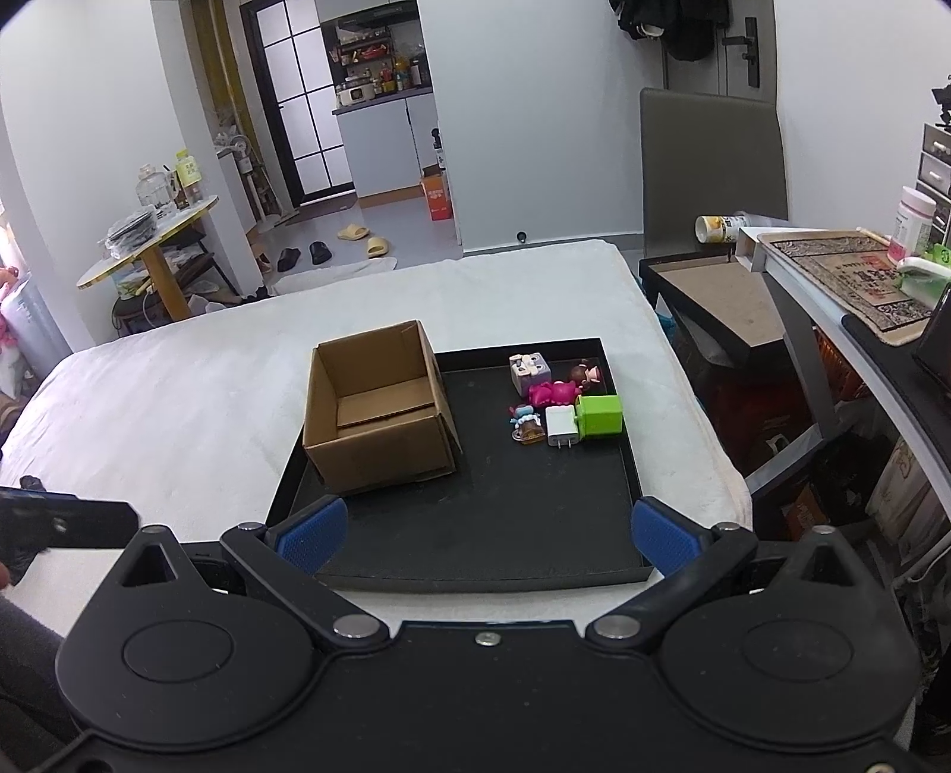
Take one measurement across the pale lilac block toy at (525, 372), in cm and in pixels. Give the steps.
True size ≈ 5.0 cm
Opposite edges: (513, 381), (544, 360)
Size in pixels = √((544 − 513)² + (381 − 360)²) = 37 px
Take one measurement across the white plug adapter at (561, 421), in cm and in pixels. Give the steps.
True size ≈ 5.0 cm
Opposite edges: (560, 406), (564, 446)
Size in pixels = √((564 − 560)² + (446 − 406)²) = 40 px
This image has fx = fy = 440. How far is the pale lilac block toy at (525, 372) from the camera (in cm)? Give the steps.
Depth = focal length × true size / size in pixels = 440 × 5.0 / 37 = 59.5 cm
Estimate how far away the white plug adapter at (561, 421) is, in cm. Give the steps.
Depth = focal length × true size / size in pixels = 440 × 5.0 / 40 = 55.0 cm
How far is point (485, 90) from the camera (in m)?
1.43
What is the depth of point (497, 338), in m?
0.71
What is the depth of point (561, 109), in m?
1.47
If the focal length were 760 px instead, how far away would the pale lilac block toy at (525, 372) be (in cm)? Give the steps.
Depth = focal length × true size / size in pixels = 760 × 5.0 / 37 = 102.7 cm
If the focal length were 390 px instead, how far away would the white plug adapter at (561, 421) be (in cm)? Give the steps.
Depth = focal length × true size / size in pixels = 390 × 5.0 / 40 = 48.8 cm
